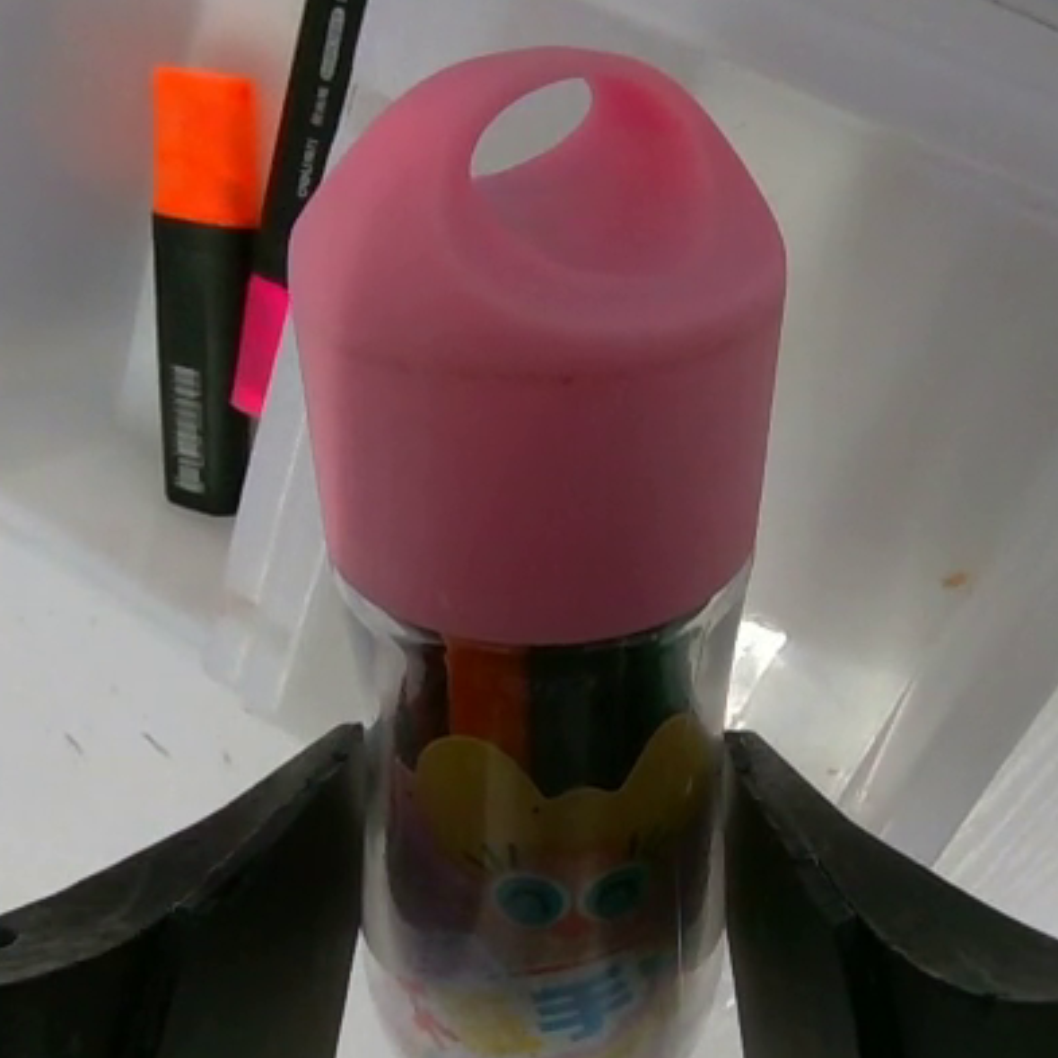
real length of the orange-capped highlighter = 10.4 centimetres
